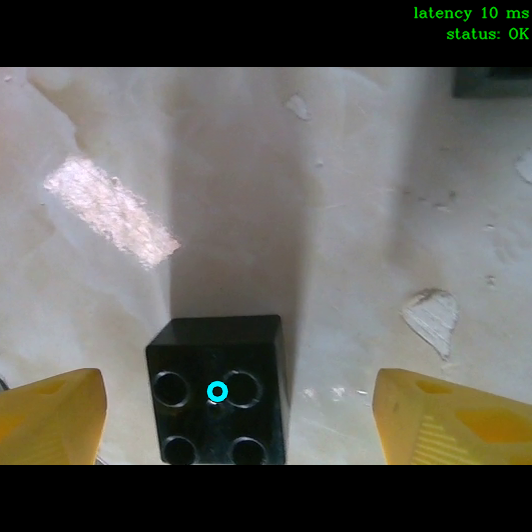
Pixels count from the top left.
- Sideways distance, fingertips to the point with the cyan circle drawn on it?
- Left: 0.2 inches.
